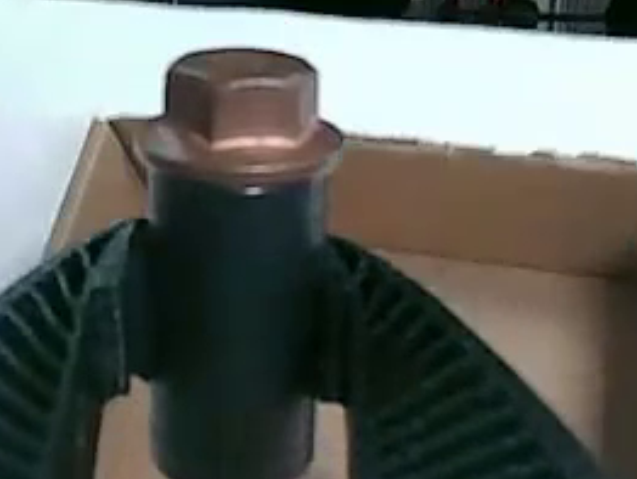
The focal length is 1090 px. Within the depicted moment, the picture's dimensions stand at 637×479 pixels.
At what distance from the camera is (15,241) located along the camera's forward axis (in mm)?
314

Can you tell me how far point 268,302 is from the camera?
0.423ft

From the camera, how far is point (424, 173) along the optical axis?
0.261m

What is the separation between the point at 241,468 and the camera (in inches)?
5.55

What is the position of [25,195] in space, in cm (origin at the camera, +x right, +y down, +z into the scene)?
(-8.7, -1.3, 32.1)

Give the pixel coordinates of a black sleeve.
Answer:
(239, 358)

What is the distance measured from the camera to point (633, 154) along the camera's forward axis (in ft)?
0.988

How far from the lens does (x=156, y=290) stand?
0.431 ft

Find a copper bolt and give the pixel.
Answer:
[239,115]

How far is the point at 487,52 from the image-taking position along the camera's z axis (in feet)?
1.063

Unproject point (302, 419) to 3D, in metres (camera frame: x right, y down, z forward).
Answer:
(-0.002, 0.023, 0.143)

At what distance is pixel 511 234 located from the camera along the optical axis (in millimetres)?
277
